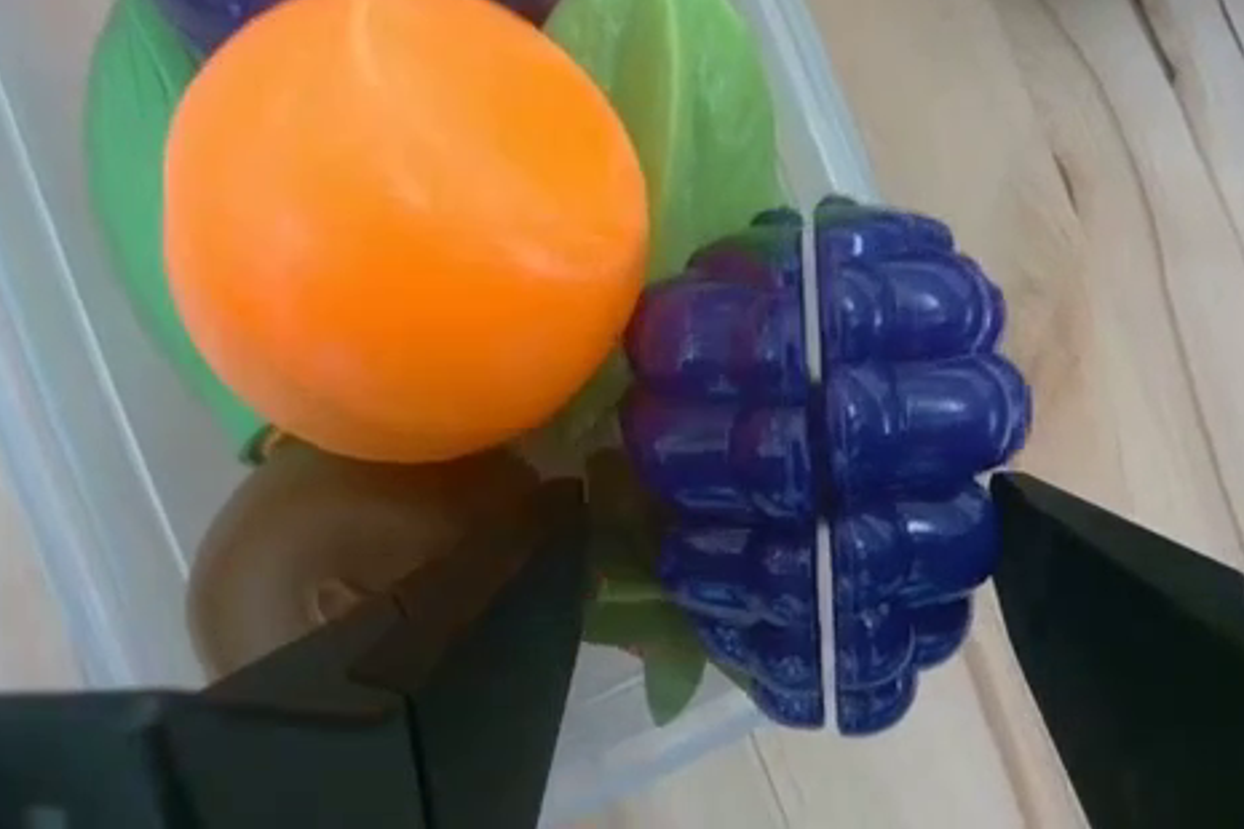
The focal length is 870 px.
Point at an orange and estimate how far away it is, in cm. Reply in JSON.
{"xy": [410, 228], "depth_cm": 8.0}
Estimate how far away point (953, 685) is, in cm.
18.3
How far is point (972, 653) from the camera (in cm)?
18.4
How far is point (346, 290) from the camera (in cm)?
8.1
